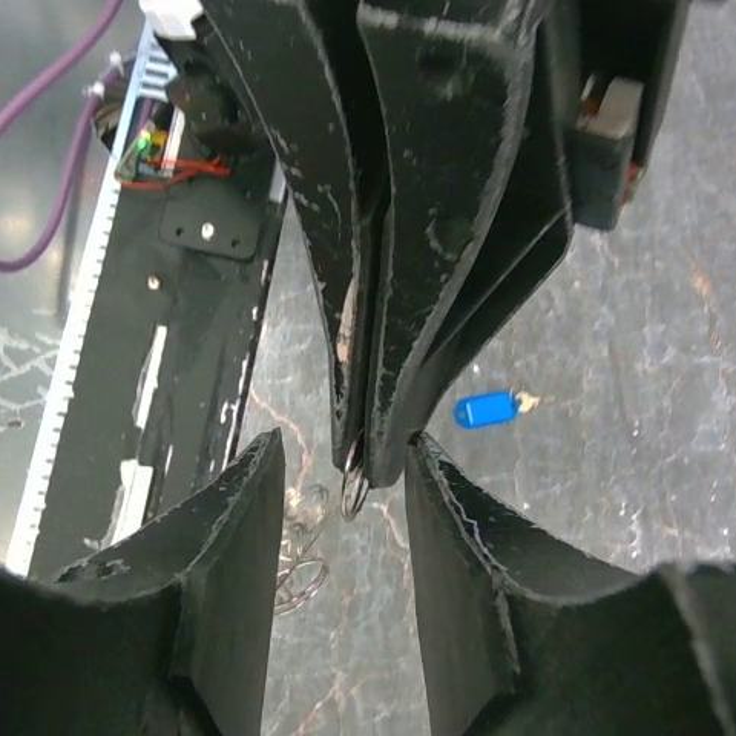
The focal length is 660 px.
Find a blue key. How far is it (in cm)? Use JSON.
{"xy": [482, 410], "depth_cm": 48.1}
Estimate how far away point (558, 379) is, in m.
0.50
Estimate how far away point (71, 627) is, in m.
0.04
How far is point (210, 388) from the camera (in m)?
0.46
